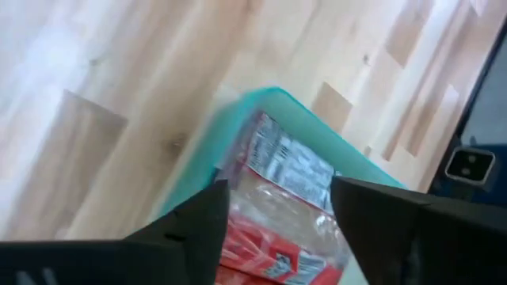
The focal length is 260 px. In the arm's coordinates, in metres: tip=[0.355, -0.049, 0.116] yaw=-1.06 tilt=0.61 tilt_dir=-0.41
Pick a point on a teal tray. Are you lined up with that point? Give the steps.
Teal tray: pixel (198, 179)
Going straight down, the gripper lands at: (202, 169)
Error right in the image ≈ -0.002 m
Error up in the image ≈ -0.008 m
Image right, in the arm's axes = (cos(yaw), sin(yaw)) = (cos(-1.06), sin(-1.06)) = (0.489, -0.872)
Image up, in the arm's axes = (-sin(yaw), cos(yaw)) = (0.872, 0.489)
Move = error right * image right + error up * image up = -0.002 * (0.489, -0.872) + (-0.008) * (0.872, 0.489) = (-0.008, -0.002) m
New position = tip + move = (0.355, -0.049) + (-0.008, -0.002) = (0.347, -0.051) m
Distance to move = sqrt((-0.008)^2 + (-0.002)^2) = 0.008 m
Lined up (within 0.02 m)? 0.008 < 0.02, so yes
